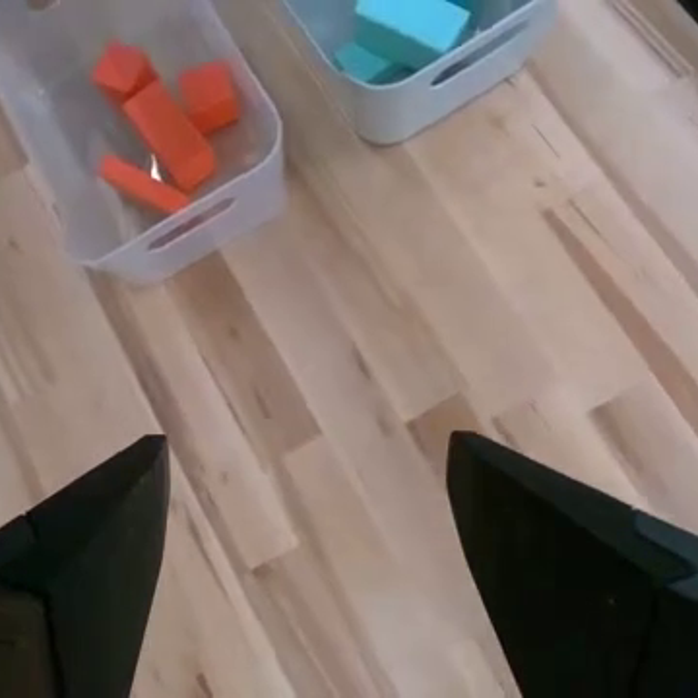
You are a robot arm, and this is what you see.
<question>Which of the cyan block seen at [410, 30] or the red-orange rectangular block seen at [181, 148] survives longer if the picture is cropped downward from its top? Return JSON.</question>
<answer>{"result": "the red-orange rectangular block"}</answer>
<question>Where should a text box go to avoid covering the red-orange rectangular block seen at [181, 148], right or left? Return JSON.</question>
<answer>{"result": "right"}</answer>
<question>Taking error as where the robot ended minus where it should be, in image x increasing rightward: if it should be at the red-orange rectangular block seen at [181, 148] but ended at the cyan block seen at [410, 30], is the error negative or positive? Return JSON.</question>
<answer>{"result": "positive"}</answer>
